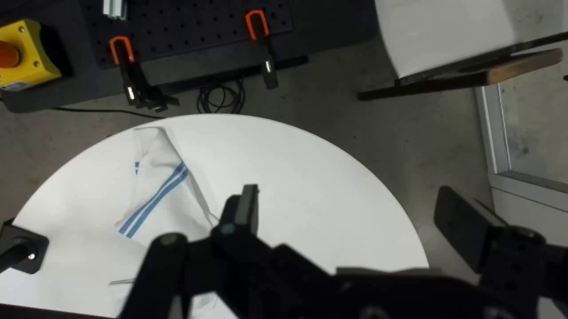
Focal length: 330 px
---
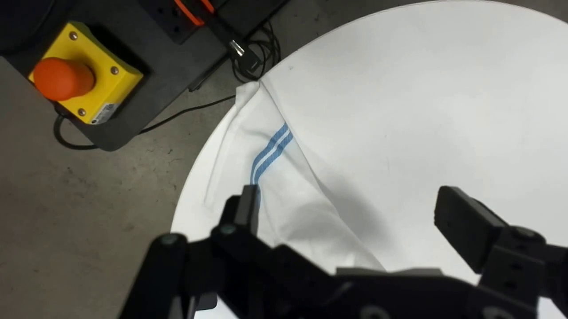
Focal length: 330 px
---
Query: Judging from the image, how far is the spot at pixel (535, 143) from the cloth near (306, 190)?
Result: 39.2cm
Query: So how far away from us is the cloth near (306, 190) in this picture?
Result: 51.7cm
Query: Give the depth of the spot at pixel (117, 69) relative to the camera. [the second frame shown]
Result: 33.5cm
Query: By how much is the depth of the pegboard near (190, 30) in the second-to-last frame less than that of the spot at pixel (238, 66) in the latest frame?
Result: 68.5cm
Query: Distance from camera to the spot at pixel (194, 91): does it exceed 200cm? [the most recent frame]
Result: no
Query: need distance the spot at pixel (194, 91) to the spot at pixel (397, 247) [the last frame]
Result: 93.7cm
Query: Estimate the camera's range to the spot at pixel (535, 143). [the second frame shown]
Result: 54.2cm
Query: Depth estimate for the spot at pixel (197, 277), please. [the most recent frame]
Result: 11.2cm
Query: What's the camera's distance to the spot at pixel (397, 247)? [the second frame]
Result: 57.6cm
